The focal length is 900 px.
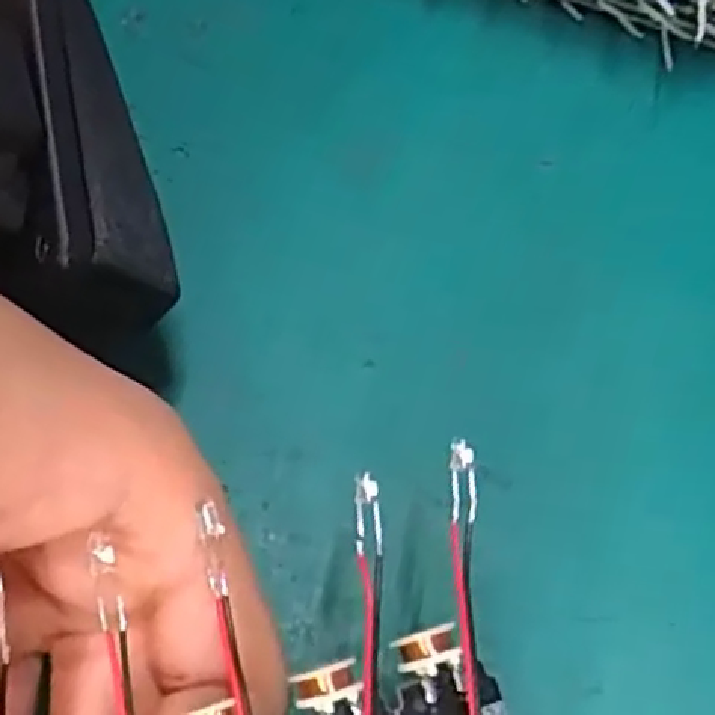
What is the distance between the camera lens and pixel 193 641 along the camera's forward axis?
0.128 m

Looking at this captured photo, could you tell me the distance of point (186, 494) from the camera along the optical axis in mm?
124

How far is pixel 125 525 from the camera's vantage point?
0.122 metres

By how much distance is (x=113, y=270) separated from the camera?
0.461ft

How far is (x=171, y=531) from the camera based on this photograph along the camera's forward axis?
0.124m

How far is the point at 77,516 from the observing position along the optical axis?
118 mm

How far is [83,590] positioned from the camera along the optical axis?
0.127 meters

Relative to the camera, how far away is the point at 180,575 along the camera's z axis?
12.6cm

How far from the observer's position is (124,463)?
0.121 m
